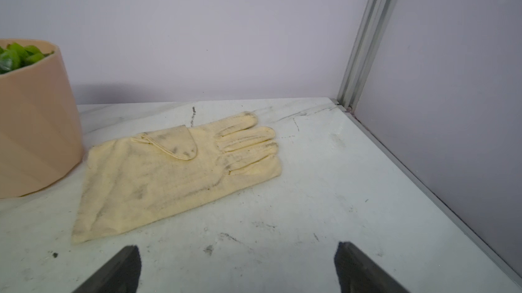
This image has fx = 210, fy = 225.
Roughly how long would you say the soiled cream glove is in cm?

24.6

Which object lies further away from the lens, the potted plant or the soiled cream glove?

soiled cream glove

